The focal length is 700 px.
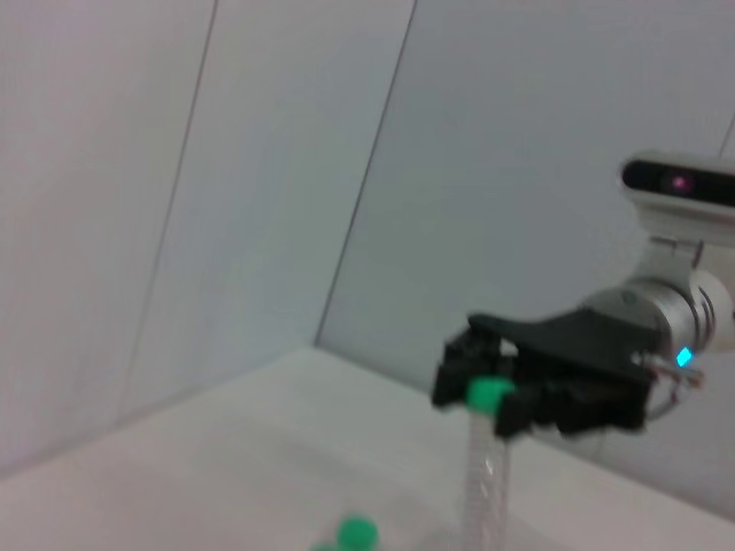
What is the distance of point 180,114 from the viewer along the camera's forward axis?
0.515 m

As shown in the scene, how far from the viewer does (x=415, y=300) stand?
913 millimetres

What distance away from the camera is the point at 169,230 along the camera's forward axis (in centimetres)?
55.3

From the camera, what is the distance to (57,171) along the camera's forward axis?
427 millimetres

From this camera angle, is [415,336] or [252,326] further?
[415,336]

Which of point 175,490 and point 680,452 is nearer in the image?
point 175,490

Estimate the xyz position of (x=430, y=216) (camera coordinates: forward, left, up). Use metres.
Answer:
(0.892, -0.089, 0.080)

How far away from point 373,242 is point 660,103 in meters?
0.374

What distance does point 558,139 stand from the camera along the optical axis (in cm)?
82.7

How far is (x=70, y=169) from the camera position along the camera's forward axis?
436 millimetres

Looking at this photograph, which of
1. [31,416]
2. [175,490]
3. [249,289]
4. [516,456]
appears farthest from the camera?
[516,456]

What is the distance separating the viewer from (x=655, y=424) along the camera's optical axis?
83.9cm

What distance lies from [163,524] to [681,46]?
0.705m

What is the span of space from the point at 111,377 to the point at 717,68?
68.9 cm

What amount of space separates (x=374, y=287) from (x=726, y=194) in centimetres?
62.5

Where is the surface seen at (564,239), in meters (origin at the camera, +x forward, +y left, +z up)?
(0.839, -0.244, 0.047)

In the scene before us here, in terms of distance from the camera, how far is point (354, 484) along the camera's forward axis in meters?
0.646

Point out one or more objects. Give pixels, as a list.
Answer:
- tube (482,488)
